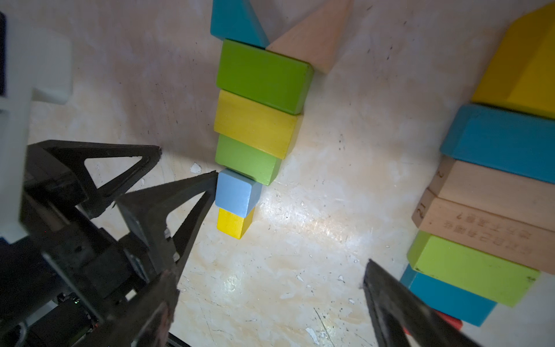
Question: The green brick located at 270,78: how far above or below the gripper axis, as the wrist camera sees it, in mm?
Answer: 79 millimetres up

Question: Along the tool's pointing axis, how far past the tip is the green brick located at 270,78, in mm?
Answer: 77 millimetres

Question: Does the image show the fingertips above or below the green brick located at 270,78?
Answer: below

